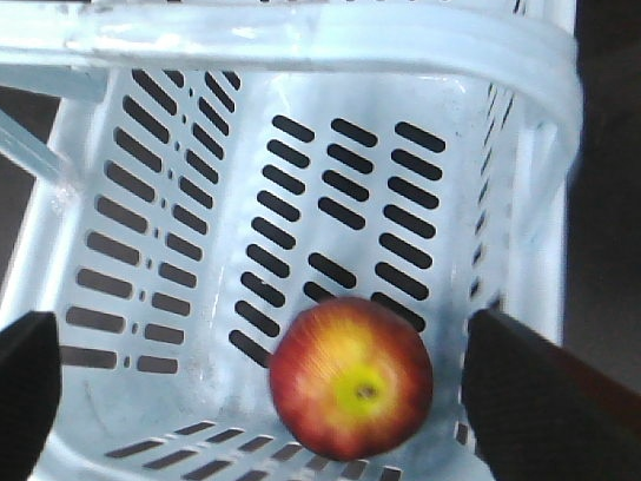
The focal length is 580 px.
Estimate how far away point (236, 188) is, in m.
0.367
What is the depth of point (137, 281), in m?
0.289
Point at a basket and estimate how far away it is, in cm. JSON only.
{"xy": [293, 126], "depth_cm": 38.1}
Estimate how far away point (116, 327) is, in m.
0.320
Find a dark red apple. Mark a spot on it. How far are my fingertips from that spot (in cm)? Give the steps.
Where the fingertips would meet: at (261, 355), depth ≈ 12.0 cm
Dark red apple: at (351, 384), depth ≈ 25.9 cm
Forward = object depth − fingertip depth = 25.9 − 12.0 = 13.9 cm
Right of the fingertips ≈ 4.0 cm
Down from the fingertips ≈ 4.7 cm
Total distance = √(forward² + right² + down²) = √(13.9² + 4.0² + 4.7²) = 15.2 cm
